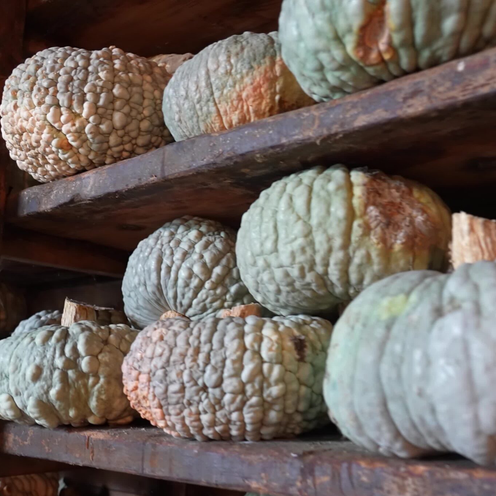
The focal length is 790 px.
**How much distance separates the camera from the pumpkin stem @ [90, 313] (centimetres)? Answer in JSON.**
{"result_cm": 124.1}

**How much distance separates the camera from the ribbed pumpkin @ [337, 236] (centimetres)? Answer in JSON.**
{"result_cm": 90.4}

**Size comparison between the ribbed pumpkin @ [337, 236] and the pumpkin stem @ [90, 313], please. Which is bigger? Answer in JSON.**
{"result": "ribbed pumpkin"}

